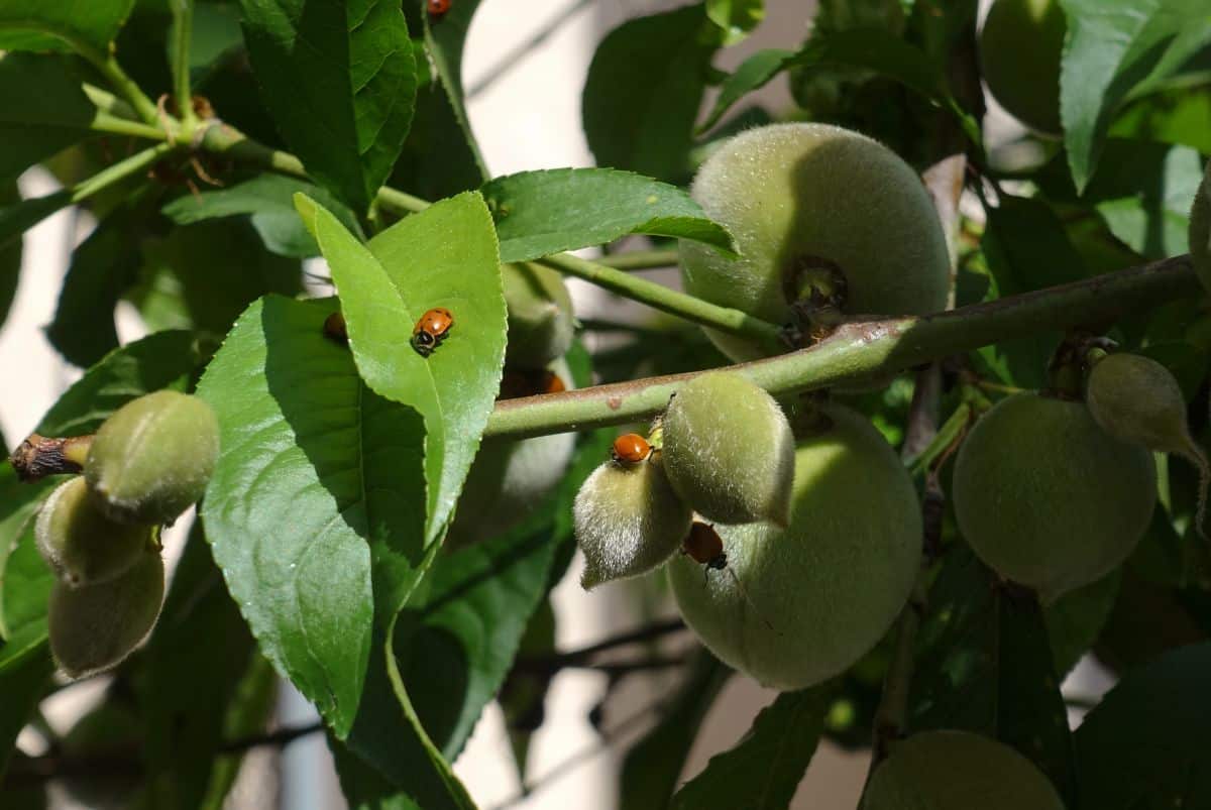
In this picture, how far from the camera is the thin stem near x=867, y=348? Answer in cm.
around 25 centimeters

Find the depth of the fruit cluster near x=122, y=527. Answer in cm.
around 23 centimeters

depth from camera for the green leaf near x=308, y=495
Answer in cm.
around 25 centimeters

